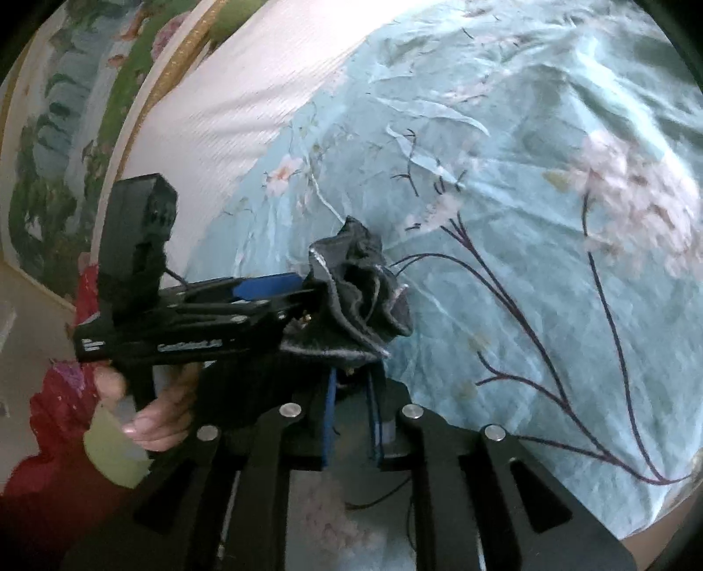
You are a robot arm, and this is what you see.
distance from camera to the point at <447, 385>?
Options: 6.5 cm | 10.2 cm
10.2 cm
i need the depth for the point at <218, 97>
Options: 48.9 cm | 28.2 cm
48.9 cm
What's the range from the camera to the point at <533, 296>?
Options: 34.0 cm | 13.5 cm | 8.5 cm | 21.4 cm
8.5 cm
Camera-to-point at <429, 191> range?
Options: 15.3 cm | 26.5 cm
15.3 cm
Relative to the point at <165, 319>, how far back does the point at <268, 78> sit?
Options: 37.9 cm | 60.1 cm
37.9 cm
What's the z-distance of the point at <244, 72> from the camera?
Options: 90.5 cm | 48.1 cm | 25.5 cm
48.1 cm
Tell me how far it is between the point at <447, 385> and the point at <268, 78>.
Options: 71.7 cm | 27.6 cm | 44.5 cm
71.7 cm
